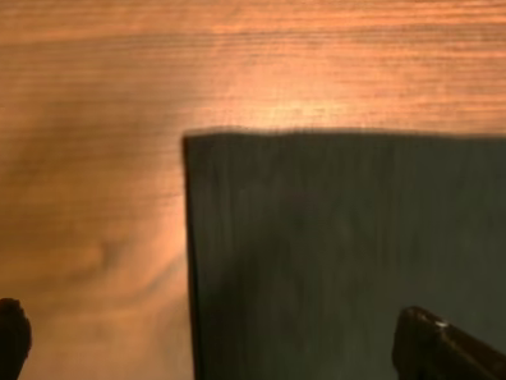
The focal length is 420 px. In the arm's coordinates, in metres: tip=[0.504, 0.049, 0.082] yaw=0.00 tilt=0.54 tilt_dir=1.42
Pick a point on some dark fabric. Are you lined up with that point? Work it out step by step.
Dark fabric: at (354, 225)
Spot straight below the gripper: (191, 269)
Gap right in the image: about 0.072 m
Gap up in the image: about 0.019 m
Image right, in the arm's axes = (cos(yaw), sin(yaw)) = (cos(0.00), sin(0.00)) = (1.000, 0.000)
Image up, in the arm's axes = (-sin(yaw), cos(yaw)) = (0.000, 1.000)
Move = gap right * image right + gap up * image up = 0.072 * (1.000, 0.000) + 0.019 * (0.000, 1.000) = (0.072, 0.019) m
New position = tip + move = (0.504, 0.049) + (0.072, 0.019) = (0.576, 0.068) m
Length of the move = sqrt(0.072^2 + 0.019^2) = 0.074 m
Lined up (within 0.02 m)? 0.074 >= 0.02, so no
